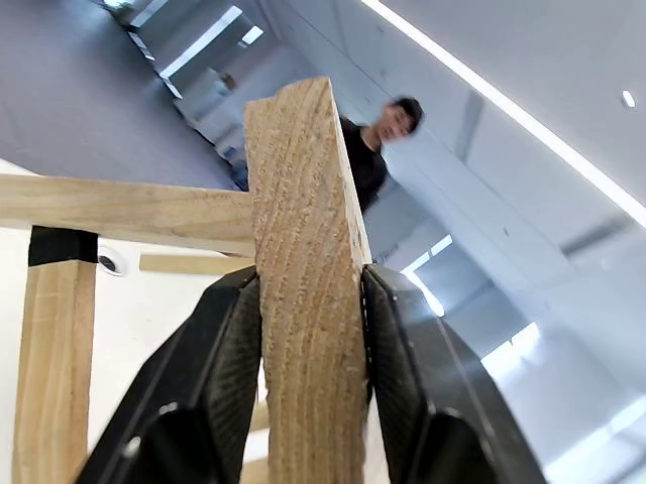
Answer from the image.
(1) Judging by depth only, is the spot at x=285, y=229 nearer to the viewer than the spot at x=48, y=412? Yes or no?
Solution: Yes
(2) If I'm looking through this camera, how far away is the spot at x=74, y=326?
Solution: 0.135 m
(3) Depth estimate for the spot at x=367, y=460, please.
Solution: 0.074 m
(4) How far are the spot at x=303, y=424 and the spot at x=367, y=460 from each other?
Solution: 0.018 m
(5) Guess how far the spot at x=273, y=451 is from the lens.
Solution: 0.077 m
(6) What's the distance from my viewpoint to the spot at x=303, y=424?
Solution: 0.076 m
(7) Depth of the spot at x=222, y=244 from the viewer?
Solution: 0.120 m
